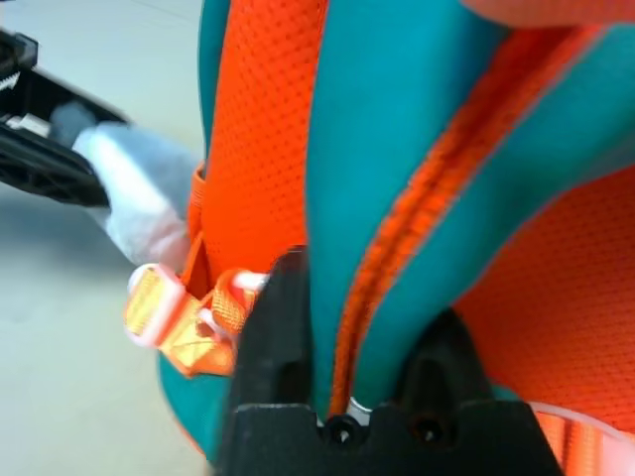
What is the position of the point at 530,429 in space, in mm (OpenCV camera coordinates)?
(35, 31, 62)

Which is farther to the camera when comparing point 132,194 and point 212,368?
point 132,194

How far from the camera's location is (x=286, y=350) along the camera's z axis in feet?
0.250

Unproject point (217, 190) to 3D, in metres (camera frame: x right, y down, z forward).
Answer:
(-0.035, -0.018, 0.146)

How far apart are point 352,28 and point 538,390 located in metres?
0.142

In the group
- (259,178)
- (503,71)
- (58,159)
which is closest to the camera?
(503,71)

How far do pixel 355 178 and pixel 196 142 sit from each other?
33.5cm

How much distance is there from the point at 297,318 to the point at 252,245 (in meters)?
0.070

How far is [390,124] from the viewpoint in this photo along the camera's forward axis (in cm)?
6.1

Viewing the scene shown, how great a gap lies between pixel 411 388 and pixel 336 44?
0.227 feet

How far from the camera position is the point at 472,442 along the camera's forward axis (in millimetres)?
60

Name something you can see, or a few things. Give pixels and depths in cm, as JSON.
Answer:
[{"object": "orange zipper", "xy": [395, 230], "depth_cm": 6.7}]

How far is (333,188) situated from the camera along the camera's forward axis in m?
0.072

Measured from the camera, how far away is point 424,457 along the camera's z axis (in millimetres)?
58

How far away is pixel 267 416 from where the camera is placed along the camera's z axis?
0.063 meters

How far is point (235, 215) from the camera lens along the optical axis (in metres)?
0.147

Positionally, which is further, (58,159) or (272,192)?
(58,159)

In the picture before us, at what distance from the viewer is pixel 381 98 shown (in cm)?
6.1
